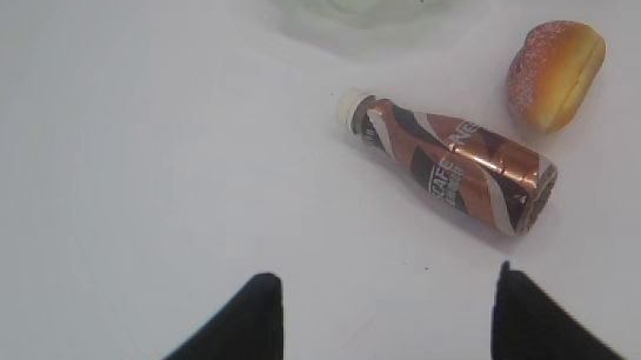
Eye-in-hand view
Measured along the approach axis, the fingertips are short of the coffee seen at (459,161) by 254 millimeters.
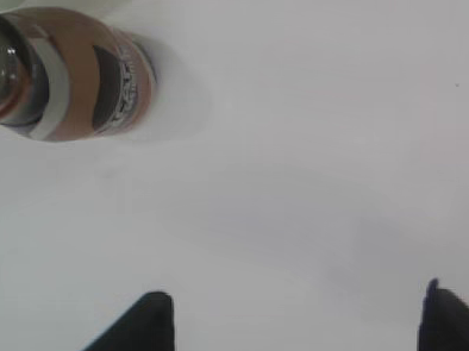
Measured along the approach axis, the fingertips are short of the coffee bottle seen at (48,79) by 109 millimeters.
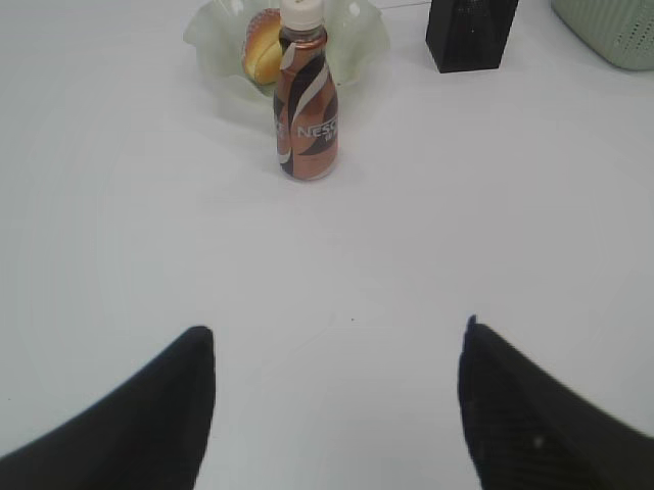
Measured along the approach axis, the fingertips are short of the coffee seen at (305,97) by 319 millimeters.
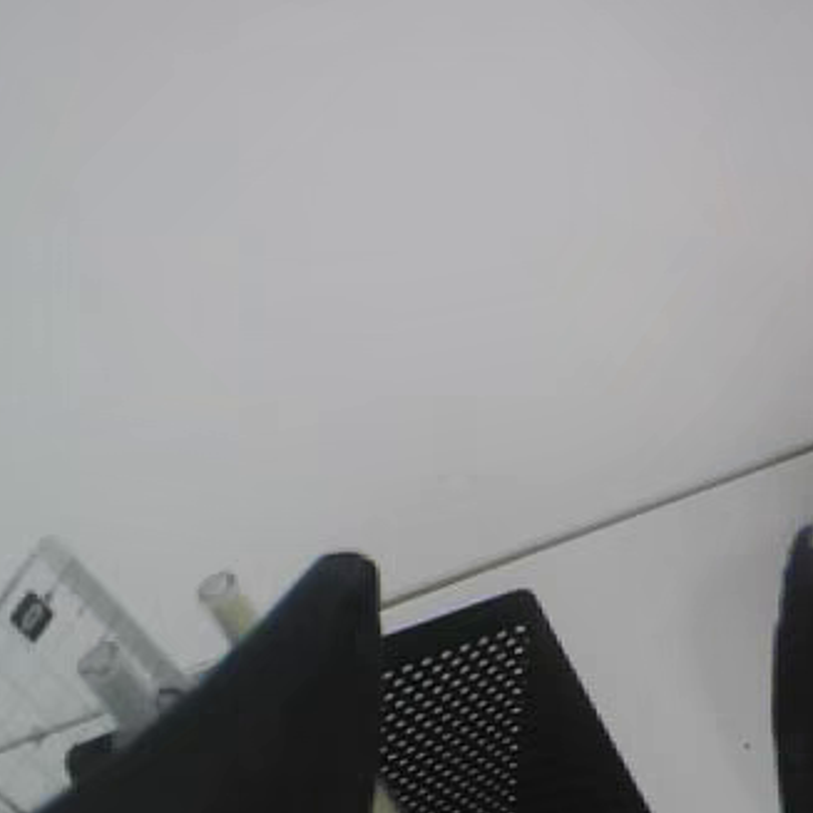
Measured along the approach axis, the fingertips are short of the ruler seen at (13,677) by 24 millimeters.
